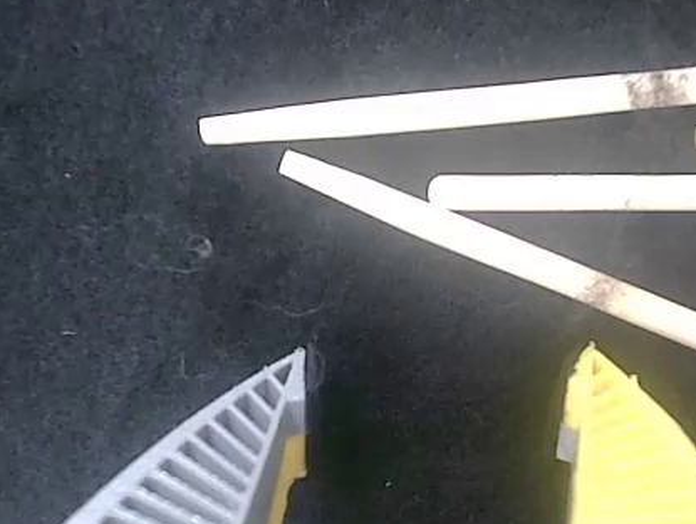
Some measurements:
[request] Find the depth of the loose chopsticks seen at column 545, row 267. Use a full sentence.
[reply] Relative to the camera, the loose chopsticks seen at column 545, row 267 sits at a depth of 0.105 m.
[request] How much distance lies between the loose chopsticks seen at column 545, row 267 and the surface at column 653, row 474, point to point? Use a full sentence.
[reply] Going straight from the loose chopsticks seen at column 545, row 267 to the surface at column 653, row 474 covers 0.031 m.
[request] Give the range difference of the surface at column 138, row 422 relative to the surface at column 653, row 474. Use a full sentence.
[reply] Seen from the camera, the surface at column 138, row 422 lies further off than the surface at column 653, row 474 by about 0.026 m.
[request] Depth of the surface at column 279, row 424 from the viewer? Use a full sentence.
[reply] The surface at column 279, row 424 lies at roughly 0.098 m from the camera.
[request] Depth of the surface at column 475, row 162 from the viewer? Use a full sentence.
[reply] From the viewpoint of this photo, the surface at column 475, row 162 is 0.106 m away.
[request] the depth at the surface at column 282, row 249? Use a full sentence.
[reply] From the lens, the surface at column 282, row 249 is about 0.109 m away.
[request] Quick check: how far is the surface at column 113, row 167 from the surface at column 282, row 249? Use a full sentence.
[reply] A straight line from the surface at column 113, row 167 to the surface at column 282, row 249 would be 0.027 m long.
